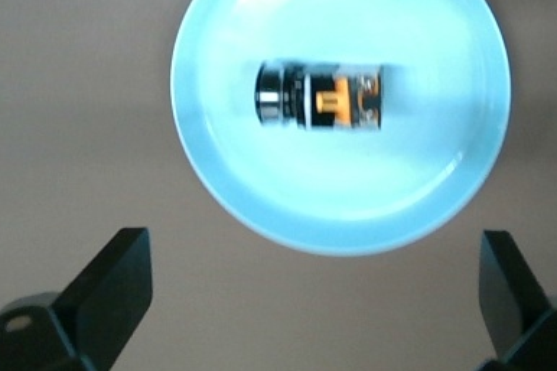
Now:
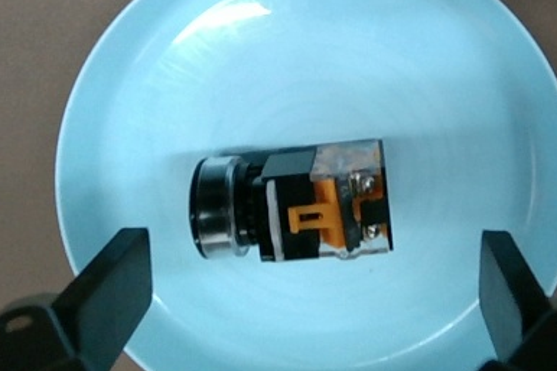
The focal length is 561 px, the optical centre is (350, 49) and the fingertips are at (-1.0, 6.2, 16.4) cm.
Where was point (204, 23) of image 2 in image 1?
out of view
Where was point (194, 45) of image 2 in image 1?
out of view
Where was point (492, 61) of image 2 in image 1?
[465, 24]
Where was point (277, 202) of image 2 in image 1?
[310, 89]
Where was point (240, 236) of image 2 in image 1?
[285, 109]
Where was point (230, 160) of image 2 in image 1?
[282, 63]
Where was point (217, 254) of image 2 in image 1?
[269, 119]
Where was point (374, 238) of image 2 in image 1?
[369, 119]
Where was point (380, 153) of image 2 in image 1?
[380, 69]
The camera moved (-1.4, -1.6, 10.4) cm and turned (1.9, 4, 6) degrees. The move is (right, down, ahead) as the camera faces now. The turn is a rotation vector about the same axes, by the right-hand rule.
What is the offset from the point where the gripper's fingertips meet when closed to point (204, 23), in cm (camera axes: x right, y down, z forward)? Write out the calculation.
In image 1: out of view, so can't triangulate
Depth by eye ≈ 20.1 cm
Right of the camera = (x - centre x) × depth / focal length = (204 - 350) × 20.1 / 561 = -5.2 cm
Down from the camera = (y - centre y) × depth / focal length = (23 - 49) × 20.1 / 561 = -0.9 cm
Offset = (right, down, depth) - fingertips = (-5.2, -0.9, 20.1) - (-1.0, 6.2, 16.4) = (-4.2, -7.1, 3.7) cm
Between the fingers? no
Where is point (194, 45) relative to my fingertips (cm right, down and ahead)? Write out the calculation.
In image 1: out of view, so can't triangulate
Depth by eye ≈ 20.4 cm
Right of the camera = (x - centre x) × depth / focal length = (194 - 350) × 20.4 / 561 = -5.7 cm
Down from the camera = (y - centre y) × depth / focal length = (45 - 49) × 20.4 / 561 = -0.1 cm
Offset = (right, down, depth) - fingertips = (-5.7, -0.1, 20.4) - (-1.0, 6.2, 16.4) = (-4.7, -6.3, 4.0) cm
Between the fingers? no
